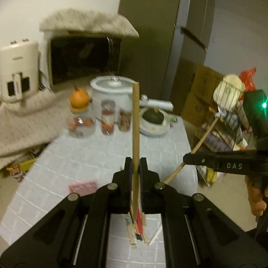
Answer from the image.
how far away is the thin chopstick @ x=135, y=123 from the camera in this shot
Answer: 11.6 centimeters
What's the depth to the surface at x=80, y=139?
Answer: 50.2 centimeters
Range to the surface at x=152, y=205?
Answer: 6.6 centimeters
